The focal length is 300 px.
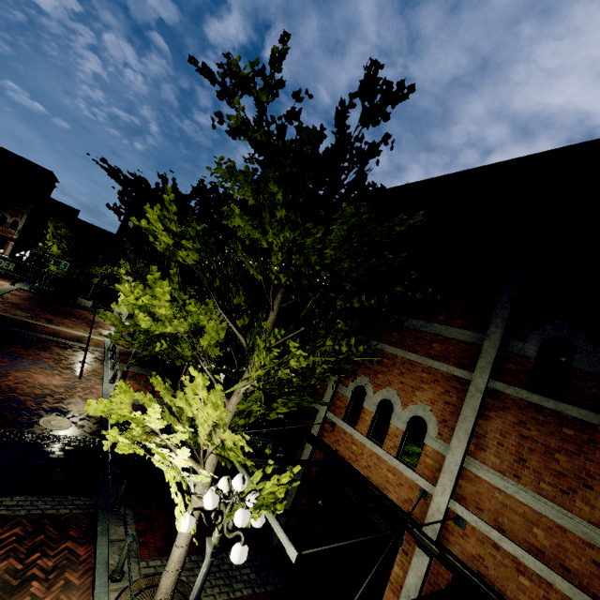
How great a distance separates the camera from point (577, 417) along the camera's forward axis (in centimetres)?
501

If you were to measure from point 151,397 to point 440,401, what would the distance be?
6.32 meters

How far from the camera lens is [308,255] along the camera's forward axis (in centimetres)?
509

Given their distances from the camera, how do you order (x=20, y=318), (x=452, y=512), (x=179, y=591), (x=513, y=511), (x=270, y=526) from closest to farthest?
(x=513, y=511), (x=452, y=512), (x=179, y=591), (x=270, y=526), (x=20, y=318)

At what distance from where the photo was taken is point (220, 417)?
204 inches

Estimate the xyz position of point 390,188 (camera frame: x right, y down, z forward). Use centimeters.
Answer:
(310, -380, 1027)

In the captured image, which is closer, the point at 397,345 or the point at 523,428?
the point at 523,428

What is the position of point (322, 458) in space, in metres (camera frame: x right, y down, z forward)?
(0.68, 4.73, 8.92)

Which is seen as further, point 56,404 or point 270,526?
point 56,404

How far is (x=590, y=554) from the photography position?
4.42m

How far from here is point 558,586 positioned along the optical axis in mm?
4492

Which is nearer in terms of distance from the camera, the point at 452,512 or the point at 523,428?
the point at 523,428

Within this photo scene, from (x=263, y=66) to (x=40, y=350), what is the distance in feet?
66.2

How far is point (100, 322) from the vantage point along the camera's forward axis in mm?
29109

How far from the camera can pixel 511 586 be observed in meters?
4.93

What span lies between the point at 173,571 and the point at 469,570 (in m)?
5.52

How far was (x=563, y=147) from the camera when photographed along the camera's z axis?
6363 mm

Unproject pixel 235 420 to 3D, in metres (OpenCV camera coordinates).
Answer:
(-1.64, 3.08, 7.68)

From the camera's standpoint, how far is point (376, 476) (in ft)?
24.3

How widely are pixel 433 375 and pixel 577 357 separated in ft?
8.74

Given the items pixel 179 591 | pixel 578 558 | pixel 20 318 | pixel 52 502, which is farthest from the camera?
pixel 20 318

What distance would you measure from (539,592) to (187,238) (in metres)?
8.80

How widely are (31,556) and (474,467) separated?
30.3 ft
